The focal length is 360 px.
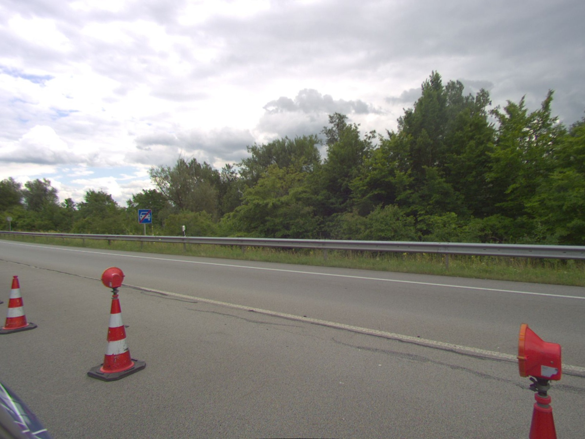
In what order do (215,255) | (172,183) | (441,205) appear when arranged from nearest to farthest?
(215,255) < (441,205) < (172,183)

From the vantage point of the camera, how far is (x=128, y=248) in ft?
65.2

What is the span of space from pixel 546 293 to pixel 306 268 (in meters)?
6.18

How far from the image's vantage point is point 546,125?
15.4m

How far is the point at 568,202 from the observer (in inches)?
465

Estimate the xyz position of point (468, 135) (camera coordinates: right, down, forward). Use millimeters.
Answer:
(7987, -3701, 16385)

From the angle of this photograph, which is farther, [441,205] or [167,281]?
[441,205]

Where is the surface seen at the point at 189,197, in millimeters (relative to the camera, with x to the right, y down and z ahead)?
(-13540, -2867, 48154)

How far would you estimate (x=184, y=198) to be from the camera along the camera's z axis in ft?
162

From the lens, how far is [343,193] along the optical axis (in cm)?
2282

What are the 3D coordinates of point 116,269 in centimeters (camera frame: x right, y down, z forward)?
(-580, 159, 1211)

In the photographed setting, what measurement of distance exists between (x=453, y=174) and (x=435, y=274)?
10.5 m

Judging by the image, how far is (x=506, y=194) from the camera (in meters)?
16.2

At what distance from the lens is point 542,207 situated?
1301 centimetres

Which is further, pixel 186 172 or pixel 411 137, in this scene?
pixel 186 172

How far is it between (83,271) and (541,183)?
16.7 m

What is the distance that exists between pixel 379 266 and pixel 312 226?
877 centimetres

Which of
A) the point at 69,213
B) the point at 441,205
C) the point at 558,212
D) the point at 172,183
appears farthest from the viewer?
the point at 69,213

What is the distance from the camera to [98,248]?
2204 cm

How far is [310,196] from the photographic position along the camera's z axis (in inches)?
772

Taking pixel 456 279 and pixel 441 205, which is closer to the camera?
pixel 456 279

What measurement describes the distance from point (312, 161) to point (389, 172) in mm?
7918

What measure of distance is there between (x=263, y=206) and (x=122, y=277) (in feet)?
32.1
